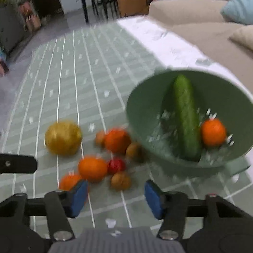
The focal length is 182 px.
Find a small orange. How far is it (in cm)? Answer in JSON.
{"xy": [212, 132], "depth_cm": 24.8}
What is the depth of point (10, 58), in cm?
235.9
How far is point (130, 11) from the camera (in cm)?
205.2
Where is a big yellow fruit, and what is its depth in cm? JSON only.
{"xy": [62, 137], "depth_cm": 27.9}
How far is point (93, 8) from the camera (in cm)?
303.3
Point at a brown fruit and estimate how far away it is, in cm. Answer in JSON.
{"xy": [121, 181], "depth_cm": 24.6}
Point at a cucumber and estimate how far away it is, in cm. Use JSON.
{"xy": [186, 120], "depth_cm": 25.7}
